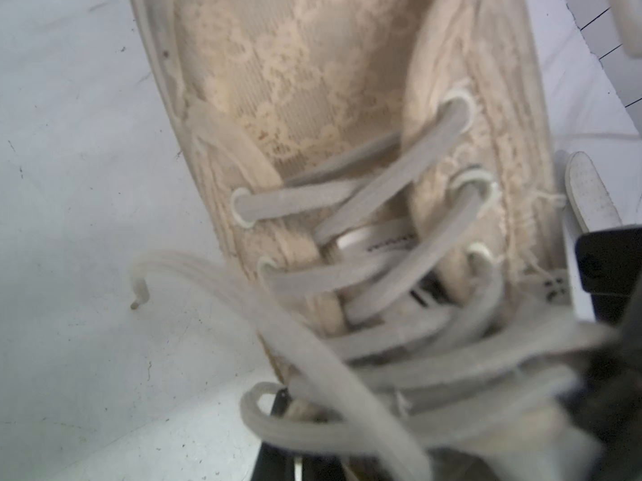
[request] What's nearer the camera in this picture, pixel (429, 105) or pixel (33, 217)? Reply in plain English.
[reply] That would be pixel (429, 105).
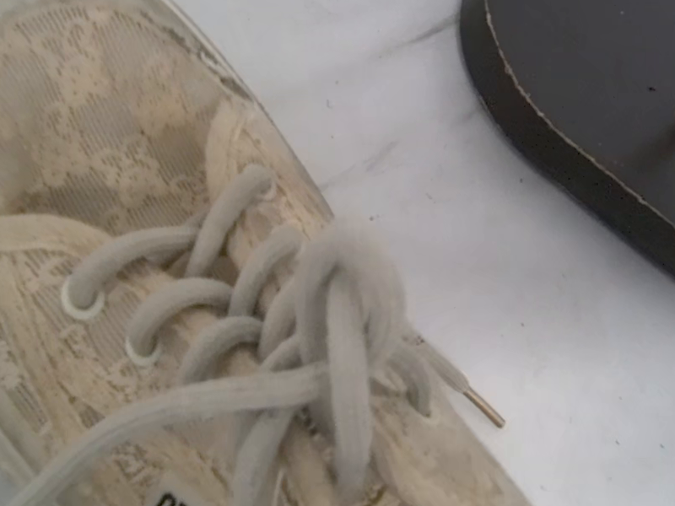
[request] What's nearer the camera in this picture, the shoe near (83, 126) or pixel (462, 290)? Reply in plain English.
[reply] That would be the shoe near (83, 126).
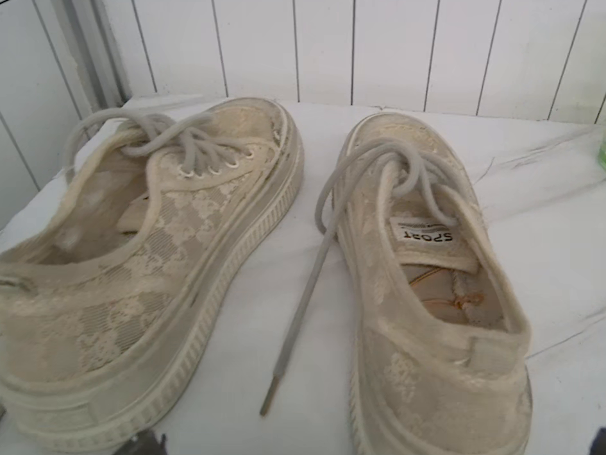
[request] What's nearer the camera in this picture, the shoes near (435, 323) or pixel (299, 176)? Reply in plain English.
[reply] That would be the shoes near (435, 323).
